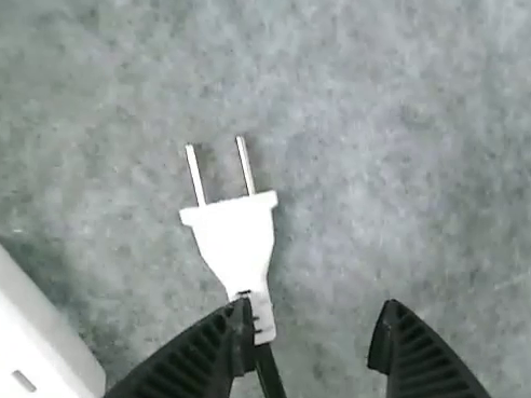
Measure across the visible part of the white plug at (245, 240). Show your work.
Actual span ≈ 2.2 cm
Opposite edges: (195, 240), (273, 240)
Span in pixels = 273 - 195 = 78 px
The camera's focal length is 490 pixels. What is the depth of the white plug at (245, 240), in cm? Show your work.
Depth = focal length * actual span / span in pixels = 490 * 2.2 / 78 = 13.8 cm
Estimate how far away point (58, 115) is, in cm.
12.7
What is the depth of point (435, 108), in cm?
14.5
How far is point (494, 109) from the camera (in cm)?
14.8
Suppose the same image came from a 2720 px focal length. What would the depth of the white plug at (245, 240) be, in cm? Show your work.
Depth = focal length * actual span / span in pixels = 2720 * 2.2 / 78 = 76.7 cm
